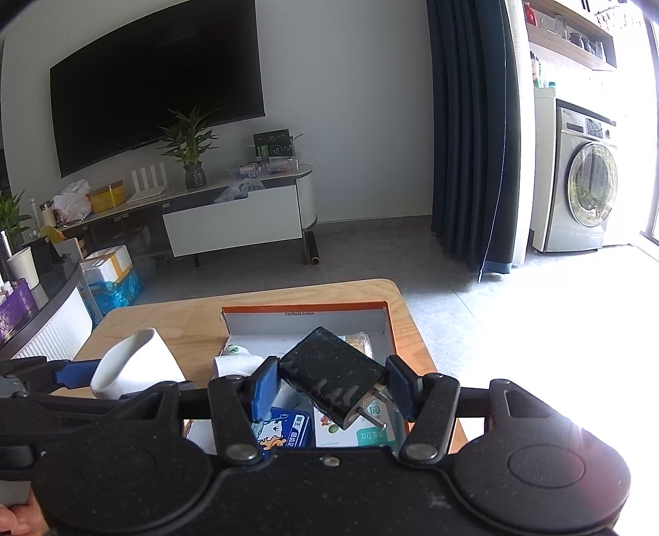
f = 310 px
- I need the actual distance from the surface at (286, 246) to the surface at (166, 322), not the on-screen one.
(1) 122.1 cm (2) 243.0 cm (3) 61.3 cm
- 1
- Looking at this photo, is the surface at (166, 322) farther from the camera than the surface at (426, 130)?
(1) Yes (2) No
- 2
- How far does the surface at (189, 224) lie from the point of view of this shot?
(1) 41.5 cm (2) 198.2 cm (3) 117.7 cm (4) 69.9 cm
- 3
